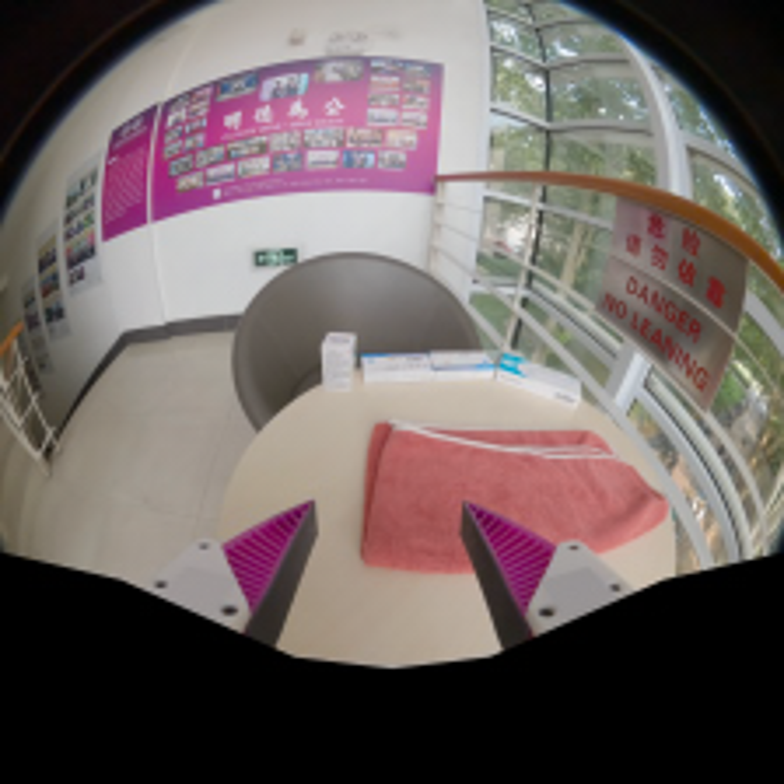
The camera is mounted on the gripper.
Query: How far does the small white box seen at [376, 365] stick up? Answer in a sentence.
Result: As it sits, the small white box seen at [376, 365] is 1.9 centimeters tall.
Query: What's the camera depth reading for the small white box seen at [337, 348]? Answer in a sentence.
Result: The small white box seen at [337, 348] sits 41.3 centimeters from the camera.
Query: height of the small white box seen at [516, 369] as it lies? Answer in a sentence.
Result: As it sits, the small white box seen at [516, 369] is 2.4 centimeters tall.
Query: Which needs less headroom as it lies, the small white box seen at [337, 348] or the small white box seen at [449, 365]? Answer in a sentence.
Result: The one that's less tall is the small white box seen at [449, 365].
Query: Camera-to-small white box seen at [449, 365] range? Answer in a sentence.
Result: The small white box seen at [449, 365] sits 49.1 centimeters from the camera.
